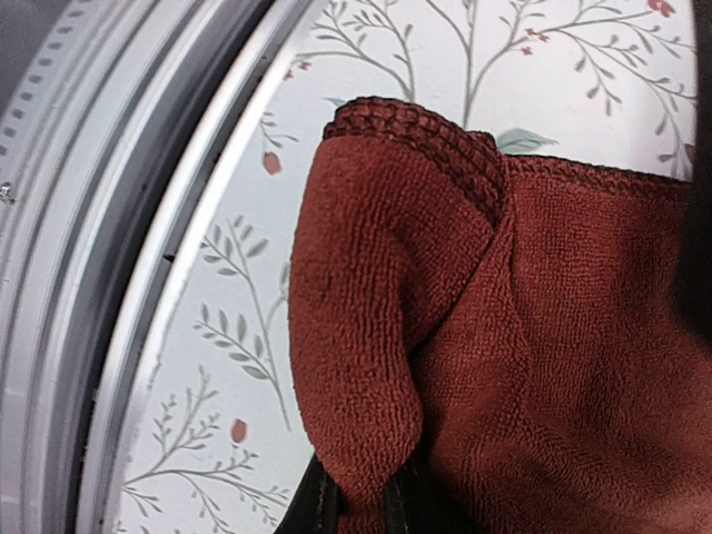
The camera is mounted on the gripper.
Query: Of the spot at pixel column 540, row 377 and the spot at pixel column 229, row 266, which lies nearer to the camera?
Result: the spot at pixel column 540, row 377
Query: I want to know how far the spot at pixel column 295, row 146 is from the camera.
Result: 118 mm
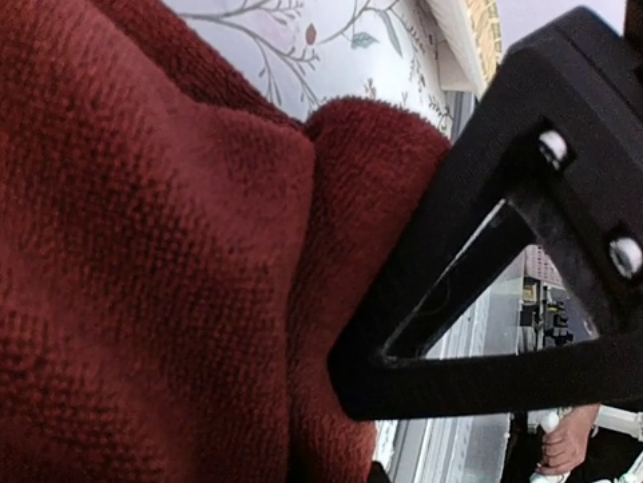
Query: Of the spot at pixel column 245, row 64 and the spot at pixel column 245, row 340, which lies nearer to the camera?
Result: the spot at pixel column 245, row 340
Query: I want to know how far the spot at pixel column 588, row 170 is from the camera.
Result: 62 mm
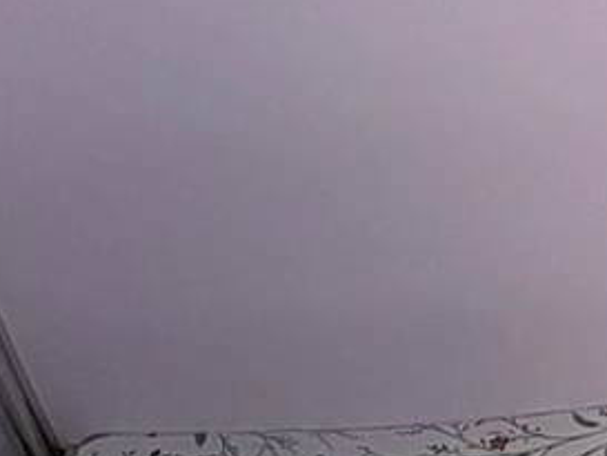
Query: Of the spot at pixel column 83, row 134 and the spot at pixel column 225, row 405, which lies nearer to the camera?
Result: the spot at pixel column 83, row 134
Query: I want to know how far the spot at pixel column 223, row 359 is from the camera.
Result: 604 mm
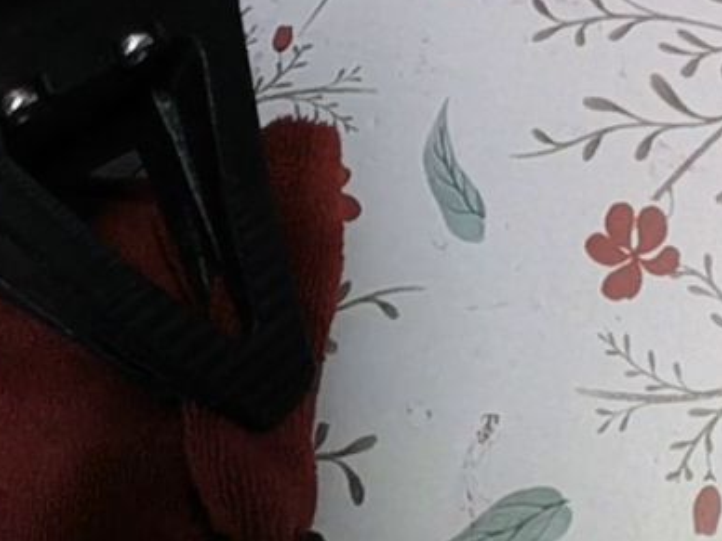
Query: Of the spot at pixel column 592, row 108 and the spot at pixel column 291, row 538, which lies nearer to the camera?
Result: the spot at pixel column 291, row 538
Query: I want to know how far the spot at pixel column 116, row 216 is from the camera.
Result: 132 mm
